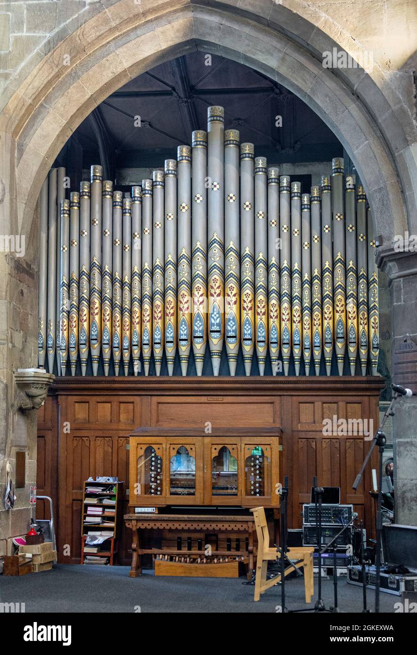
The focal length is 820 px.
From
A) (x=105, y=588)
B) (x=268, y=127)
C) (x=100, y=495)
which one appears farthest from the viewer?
(x=268, y=127)

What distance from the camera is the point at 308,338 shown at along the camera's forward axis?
36.4 ft

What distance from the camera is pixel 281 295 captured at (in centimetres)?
1123

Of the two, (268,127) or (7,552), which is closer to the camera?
(7,552)

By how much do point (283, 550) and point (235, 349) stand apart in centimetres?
399

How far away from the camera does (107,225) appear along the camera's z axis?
38.7 feet

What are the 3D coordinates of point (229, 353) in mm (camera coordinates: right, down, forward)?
(282, 356, 11203)

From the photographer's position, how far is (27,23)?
9.84 m

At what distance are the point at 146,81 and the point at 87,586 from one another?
25.9 ft

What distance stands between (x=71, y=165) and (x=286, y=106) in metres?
3.66

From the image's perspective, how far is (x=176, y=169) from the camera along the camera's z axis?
11.8 meters

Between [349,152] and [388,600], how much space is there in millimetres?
5026

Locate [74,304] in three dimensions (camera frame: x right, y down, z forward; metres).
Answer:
(-1.90, -0.32, 11.66)

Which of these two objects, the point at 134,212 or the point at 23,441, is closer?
the point at 23,441

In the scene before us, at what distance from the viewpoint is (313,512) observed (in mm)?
10430

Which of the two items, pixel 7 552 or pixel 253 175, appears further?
pixel 253 175

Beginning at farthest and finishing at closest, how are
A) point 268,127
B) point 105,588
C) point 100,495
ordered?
1. point 268,127
2. point 100,495
3. point 105,588

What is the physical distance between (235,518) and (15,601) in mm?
3051

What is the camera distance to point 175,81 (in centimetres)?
1289

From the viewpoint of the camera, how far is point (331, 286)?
1121cm

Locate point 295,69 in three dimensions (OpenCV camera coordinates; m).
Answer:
(1.04, -3.09, 9.84)

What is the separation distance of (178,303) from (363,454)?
326cm

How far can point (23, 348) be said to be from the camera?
9938mm
